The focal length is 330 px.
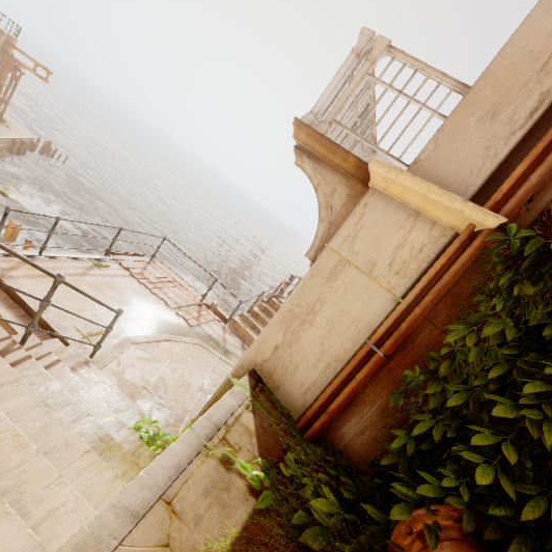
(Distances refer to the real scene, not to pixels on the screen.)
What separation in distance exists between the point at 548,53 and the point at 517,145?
77cm

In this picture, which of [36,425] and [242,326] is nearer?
[36,425]

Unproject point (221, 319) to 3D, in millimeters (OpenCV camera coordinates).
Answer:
(-1853, 1479, 11114)

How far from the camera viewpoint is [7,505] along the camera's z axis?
166 cm

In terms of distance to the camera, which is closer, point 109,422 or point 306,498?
point 306,498

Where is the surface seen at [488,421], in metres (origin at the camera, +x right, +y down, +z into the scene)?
(1.40, 0.97, 2.17)

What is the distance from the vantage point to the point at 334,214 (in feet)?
12.2

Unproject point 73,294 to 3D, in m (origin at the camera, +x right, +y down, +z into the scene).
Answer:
(-4.17, 0.39, 6.71)

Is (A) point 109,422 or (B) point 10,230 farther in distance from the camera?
(B) point 10,230

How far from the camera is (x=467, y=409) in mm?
2344

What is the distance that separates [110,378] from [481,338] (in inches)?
199

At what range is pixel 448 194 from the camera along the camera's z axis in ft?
9.25

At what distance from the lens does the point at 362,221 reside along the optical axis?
3356mm

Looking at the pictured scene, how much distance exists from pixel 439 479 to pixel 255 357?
6.60ft

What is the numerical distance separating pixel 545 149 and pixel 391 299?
1598mm

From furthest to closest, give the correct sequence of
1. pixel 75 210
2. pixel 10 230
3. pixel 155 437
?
pixel 75 210
pixel 10 230
pixel 155 437

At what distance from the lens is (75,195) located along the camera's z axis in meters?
34.4

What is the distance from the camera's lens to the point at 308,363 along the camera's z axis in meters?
3.28

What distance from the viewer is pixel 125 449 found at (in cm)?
314

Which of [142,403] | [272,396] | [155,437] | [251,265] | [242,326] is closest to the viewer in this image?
[272,396]

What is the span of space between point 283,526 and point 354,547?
46 centimetres

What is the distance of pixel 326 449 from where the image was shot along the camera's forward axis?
2921 millimetres

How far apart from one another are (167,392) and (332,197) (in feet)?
14.1
